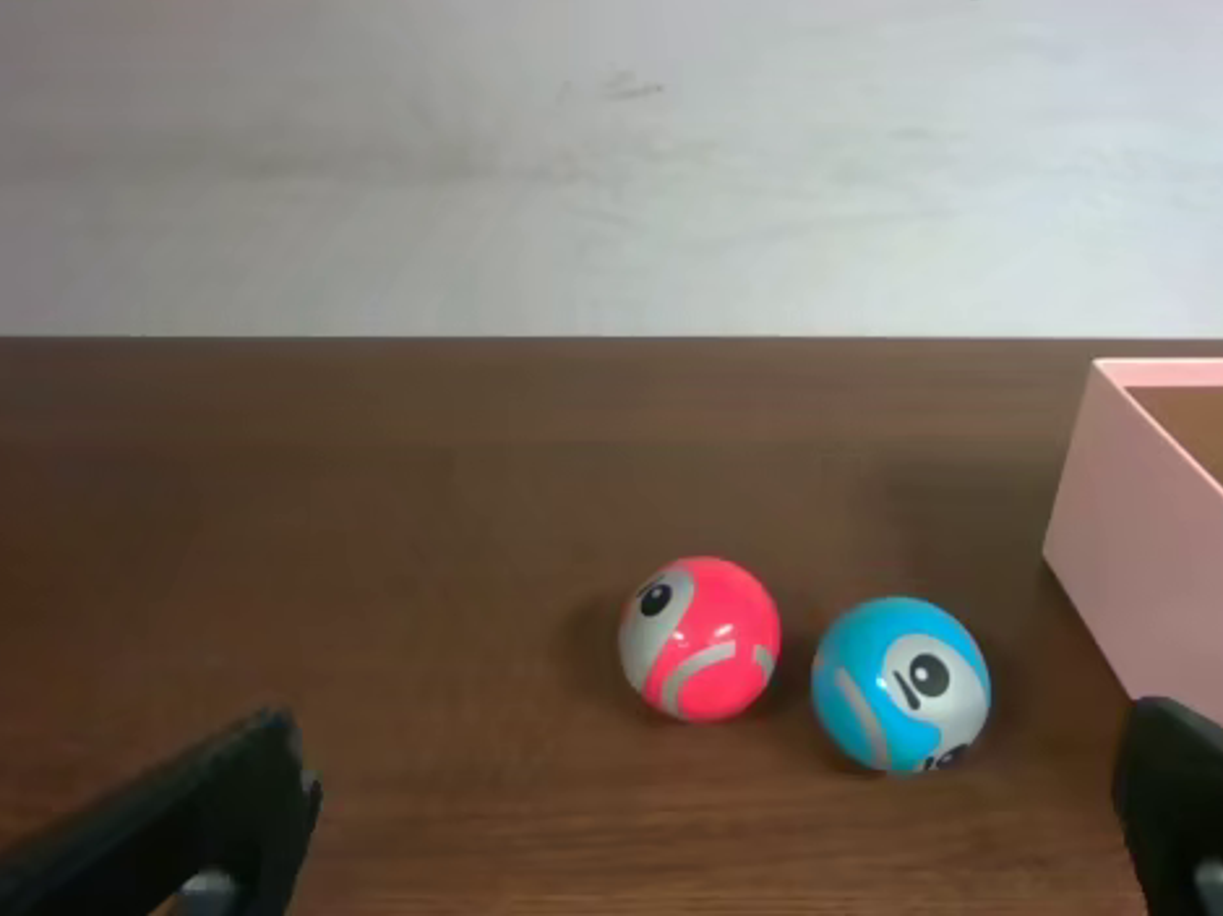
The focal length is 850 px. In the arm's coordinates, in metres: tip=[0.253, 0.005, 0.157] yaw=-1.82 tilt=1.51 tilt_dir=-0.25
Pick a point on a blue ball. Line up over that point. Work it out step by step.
Blue ball: at (903, 682)
Where the gripper would land: below the picture
Gap right in the picture ≈ 0.060 m
Gap up in the picture ≈ 0.130 m
Picture right, in the arm's axes = (cos(yaw), sin(yaw)) = (cos(-1.82), sin(-1.82)) = (-0.247, -0.969)
Picture up, in the arm's axes = (-sin(yaw), cos(yaw)) = (0.969, -0.247)
Move = gap right * picture right + gap up * picture up = 0.060 * (-0.247, -0.969) + 0.130 * (0.969, -0.247) = (0.111, -0.090) m
New position = tip + move = (0.253, 0.005) + (0.111, -0.090) = (0.364, -0.085) m
Length of the move = sqrt(0.111^2 + (-0.090)^2) = 0.143 m
Lined up before the move (within 0.02 m)? 0.143 >= 0.02, so no
